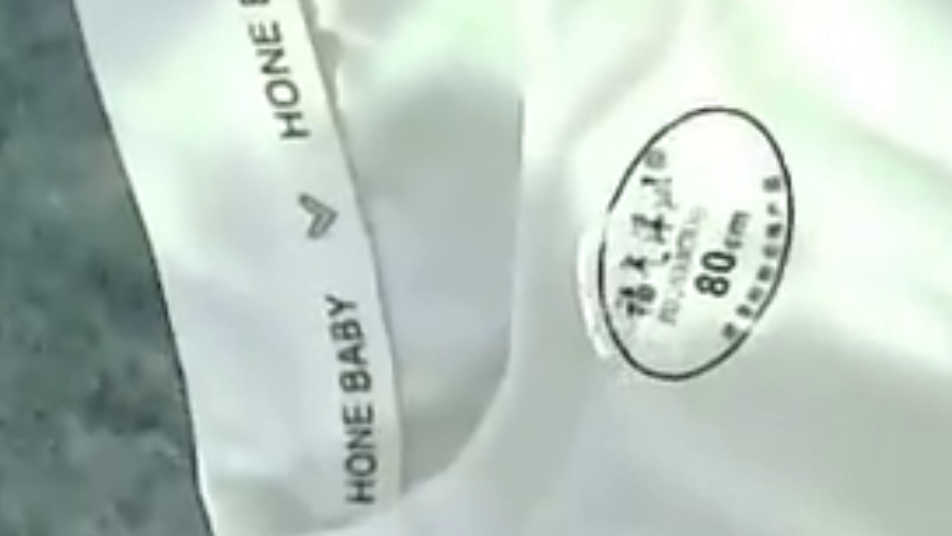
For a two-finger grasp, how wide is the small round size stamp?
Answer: ~2.3 centimetres
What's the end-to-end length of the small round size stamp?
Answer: ~3.3 centimetres
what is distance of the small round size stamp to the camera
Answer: ~19.2 centimetres
